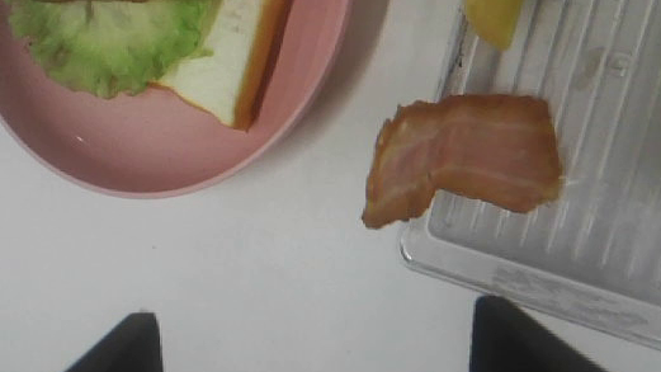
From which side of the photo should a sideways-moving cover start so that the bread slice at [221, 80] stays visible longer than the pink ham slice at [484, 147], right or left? right
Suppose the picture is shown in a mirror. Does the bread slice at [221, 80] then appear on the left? no
